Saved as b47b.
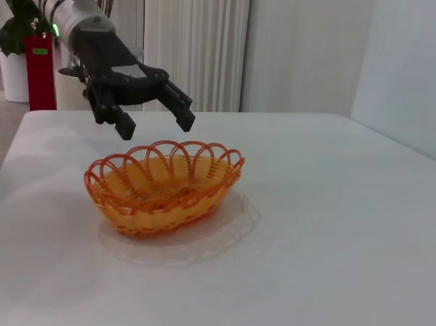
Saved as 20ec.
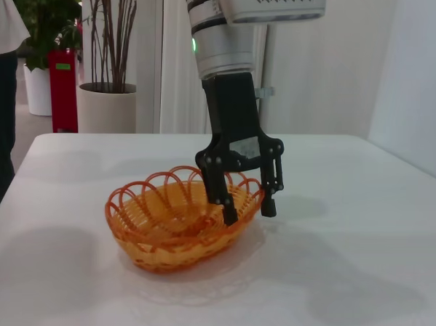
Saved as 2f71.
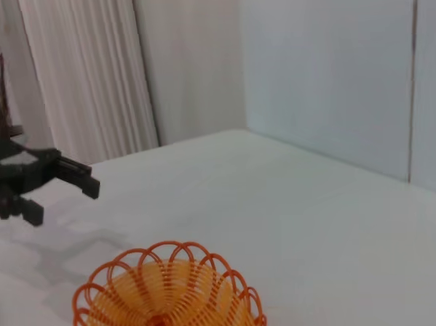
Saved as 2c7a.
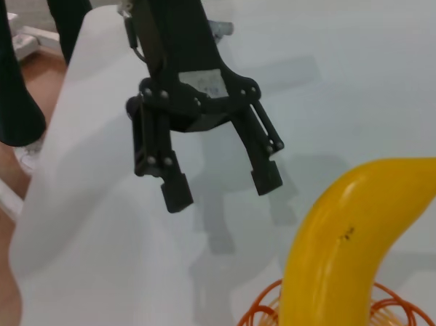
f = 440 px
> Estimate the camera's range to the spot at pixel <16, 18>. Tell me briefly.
Its depth is about 2.03 meters.
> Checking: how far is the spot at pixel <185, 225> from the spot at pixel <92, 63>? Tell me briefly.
It comes to 0.26 meters.
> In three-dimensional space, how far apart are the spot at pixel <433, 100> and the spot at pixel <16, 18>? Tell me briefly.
They're about 2.04 meters apart.
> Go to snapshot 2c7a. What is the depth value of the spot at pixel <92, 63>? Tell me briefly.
It's roughly 0.51 meters from the lens.
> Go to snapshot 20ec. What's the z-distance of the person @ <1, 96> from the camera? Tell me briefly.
It's 1.13 meters away.
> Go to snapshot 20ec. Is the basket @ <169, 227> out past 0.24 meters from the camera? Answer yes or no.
yes
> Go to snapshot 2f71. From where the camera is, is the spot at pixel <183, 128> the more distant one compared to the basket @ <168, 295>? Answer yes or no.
yes
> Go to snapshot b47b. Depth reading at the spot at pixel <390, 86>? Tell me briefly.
Somewhere near 0.76 meters.
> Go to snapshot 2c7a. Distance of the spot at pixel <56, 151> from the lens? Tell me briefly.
Its depth is about 0.42 meters.
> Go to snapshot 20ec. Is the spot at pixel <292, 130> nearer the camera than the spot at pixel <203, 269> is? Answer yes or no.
no
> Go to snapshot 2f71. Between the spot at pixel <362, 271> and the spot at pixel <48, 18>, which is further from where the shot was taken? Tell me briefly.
I think the spot at pixel <48, 18>.
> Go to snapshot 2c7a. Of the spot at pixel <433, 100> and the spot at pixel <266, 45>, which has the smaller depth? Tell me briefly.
That would be the spot at pixel <433, 100>.
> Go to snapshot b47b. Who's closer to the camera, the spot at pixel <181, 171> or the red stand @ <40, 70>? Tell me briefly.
It's the spot at pixel <181, 171>.
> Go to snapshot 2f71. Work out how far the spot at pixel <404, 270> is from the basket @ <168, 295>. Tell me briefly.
It's about 0.21 meters.
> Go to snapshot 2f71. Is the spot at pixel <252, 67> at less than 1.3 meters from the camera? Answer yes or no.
yes
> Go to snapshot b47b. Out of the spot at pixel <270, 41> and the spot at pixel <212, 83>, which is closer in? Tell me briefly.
The nearer one is the spot at pixel <270, 41>.
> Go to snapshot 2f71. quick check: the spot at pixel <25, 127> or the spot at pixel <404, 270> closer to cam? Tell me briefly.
The spot at pixel <404, 270> is closer.
